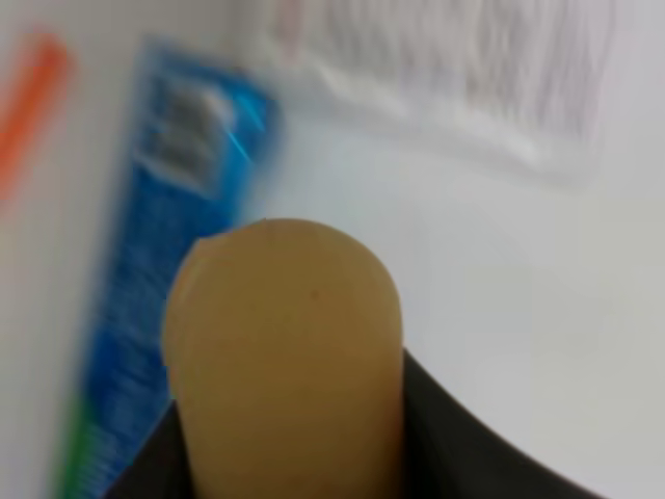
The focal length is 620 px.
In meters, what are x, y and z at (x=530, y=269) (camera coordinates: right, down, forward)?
(0.094, 0.008, 0.295)

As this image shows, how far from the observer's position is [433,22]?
0.256 metres

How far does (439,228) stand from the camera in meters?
0.297

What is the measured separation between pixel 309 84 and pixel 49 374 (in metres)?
0.184

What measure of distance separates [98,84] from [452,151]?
0.166m

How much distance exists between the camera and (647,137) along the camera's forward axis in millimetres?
287

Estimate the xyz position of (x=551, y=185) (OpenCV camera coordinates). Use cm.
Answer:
(10.2, -3.1, 29.1)

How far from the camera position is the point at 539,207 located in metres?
0.293

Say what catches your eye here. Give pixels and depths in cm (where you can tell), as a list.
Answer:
- blue box (157, 260)
- white box (436, 94): 25.8 cm
- potato (286, 352)

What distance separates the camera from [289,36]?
0.856 feet

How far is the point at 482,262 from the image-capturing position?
0.297 meters

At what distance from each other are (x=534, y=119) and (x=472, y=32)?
5.3cm

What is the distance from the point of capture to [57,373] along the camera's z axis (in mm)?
302

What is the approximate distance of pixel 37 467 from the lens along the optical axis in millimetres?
306

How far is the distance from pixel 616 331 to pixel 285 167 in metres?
0.173
